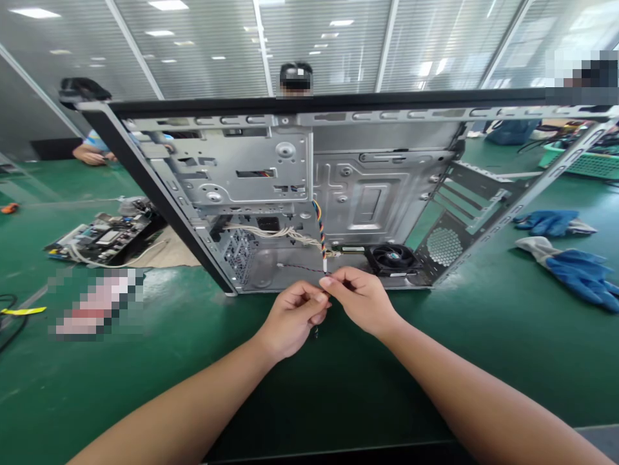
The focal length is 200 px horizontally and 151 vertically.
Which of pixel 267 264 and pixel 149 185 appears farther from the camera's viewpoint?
pixel 267 264

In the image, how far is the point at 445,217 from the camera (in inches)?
14.14

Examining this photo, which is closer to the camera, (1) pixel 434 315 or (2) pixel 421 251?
(1) pixel 434 315

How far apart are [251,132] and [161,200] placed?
128 mm

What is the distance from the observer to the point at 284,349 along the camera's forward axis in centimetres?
25.4

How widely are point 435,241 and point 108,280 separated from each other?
0.825 meters

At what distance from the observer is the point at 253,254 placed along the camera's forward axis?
481mm

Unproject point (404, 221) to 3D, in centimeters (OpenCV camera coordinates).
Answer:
(20.5, -3.0, 44.9)

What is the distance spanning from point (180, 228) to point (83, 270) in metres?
0.522

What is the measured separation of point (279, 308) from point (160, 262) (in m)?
0.386

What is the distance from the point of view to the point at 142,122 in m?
0.149

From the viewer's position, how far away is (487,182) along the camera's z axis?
0.911 ft

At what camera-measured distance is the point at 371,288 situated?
0.837ft

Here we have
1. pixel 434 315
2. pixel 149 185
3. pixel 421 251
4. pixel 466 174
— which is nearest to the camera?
pixel 149 185

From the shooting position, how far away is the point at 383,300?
0.252 meters

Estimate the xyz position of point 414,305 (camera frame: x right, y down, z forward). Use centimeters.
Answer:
(19.2, 17.9, 37.3)

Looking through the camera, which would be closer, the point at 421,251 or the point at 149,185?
the point at 149,185

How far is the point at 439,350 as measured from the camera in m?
0.224

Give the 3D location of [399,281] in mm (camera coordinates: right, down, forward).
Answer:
(178, 130, 404)

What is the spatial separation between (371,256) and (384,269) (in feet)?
0.142

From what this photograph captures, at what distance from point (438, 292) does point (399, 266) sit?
0.112 metres

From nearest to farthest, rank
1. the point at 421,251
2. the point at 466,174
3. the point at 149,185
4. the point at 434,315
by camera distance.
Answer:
1. the point at 149,185
2. the point at 466,174
3. the point at 434,315
4. the point at 421,251

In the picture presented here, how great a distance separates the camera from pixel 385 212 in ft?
1.397
